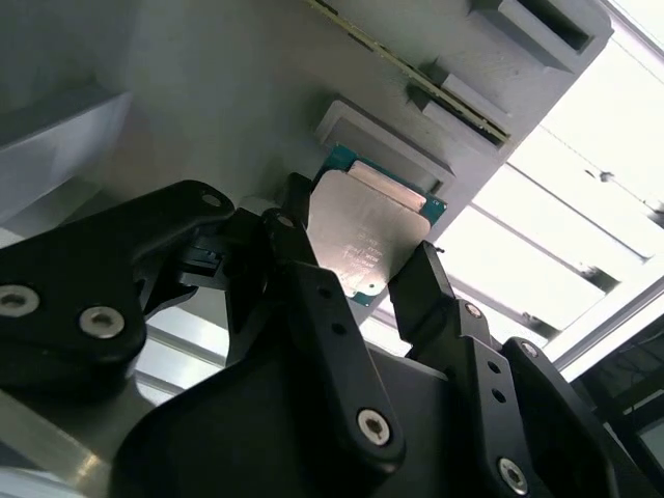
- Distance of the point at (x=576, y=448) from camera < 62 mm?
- No
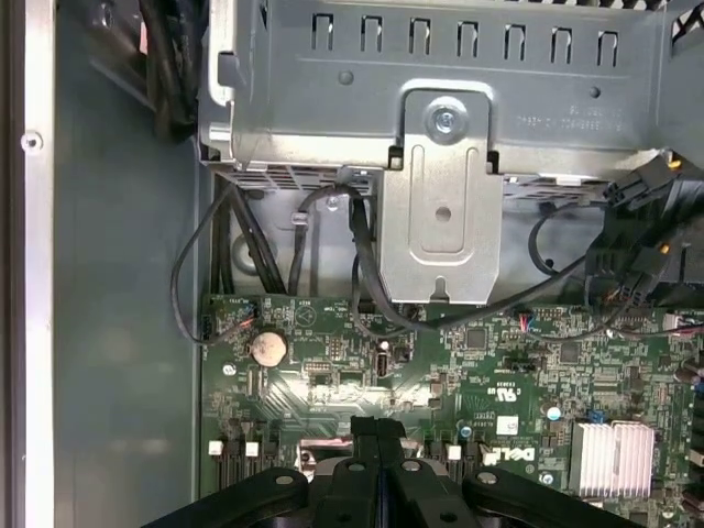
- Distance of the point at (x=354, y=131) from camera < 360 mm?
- Yes
